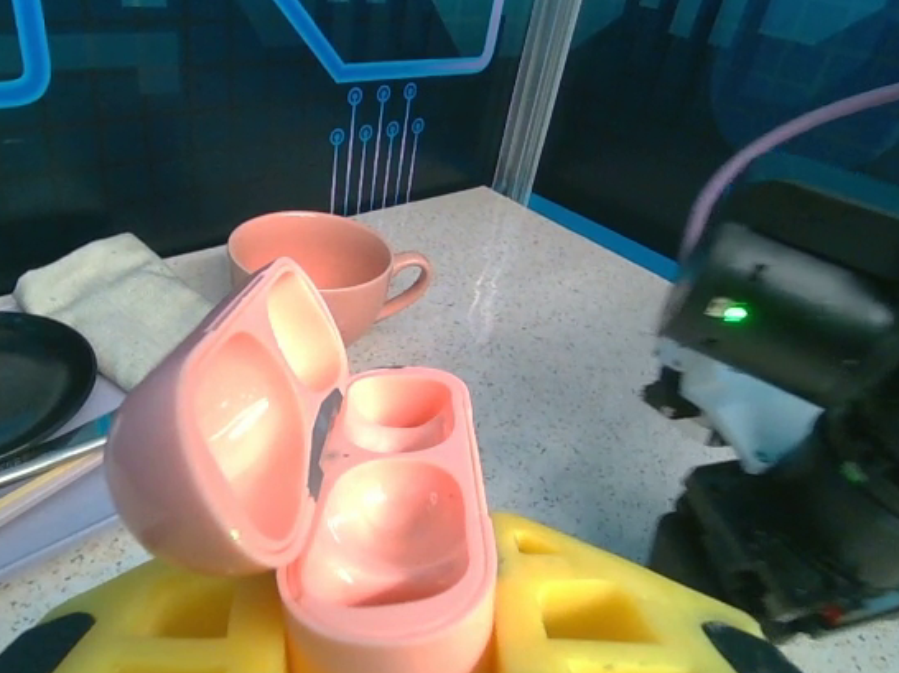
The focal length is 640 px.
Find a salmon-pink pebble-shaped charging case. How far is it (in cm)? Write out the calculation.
Pixel: (257, 456)
Edges: (186, 340), (483, 655)
Apparent size = √((483 - 186)² + (655 - 340)²) = 433 px
True size ≈ 4.5 cm
Distance = focal length × true size / apparent size = 640 × 4.5 / 433 = 6.7 cm
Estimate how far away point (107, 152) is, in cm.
50.2
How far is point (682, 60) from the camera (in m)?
0.654
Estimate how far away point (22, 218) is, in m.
0.484
